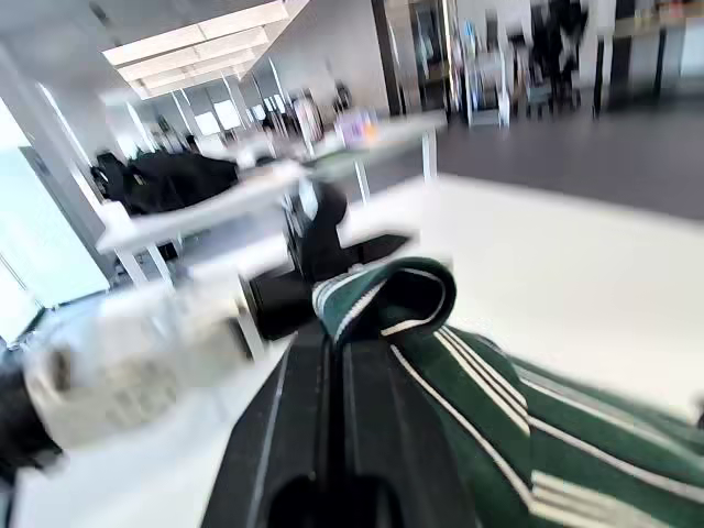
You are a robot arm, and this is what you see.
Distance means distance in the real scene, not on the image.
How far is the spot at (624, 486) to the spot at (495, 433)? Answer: 5.2 cm
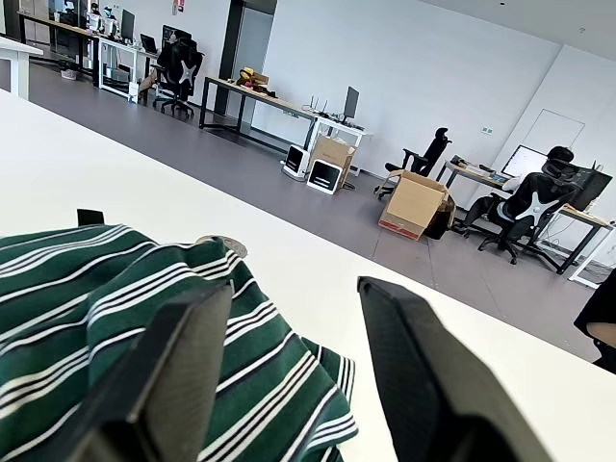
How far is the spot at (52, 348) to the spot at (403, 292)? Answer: 16.3 cm
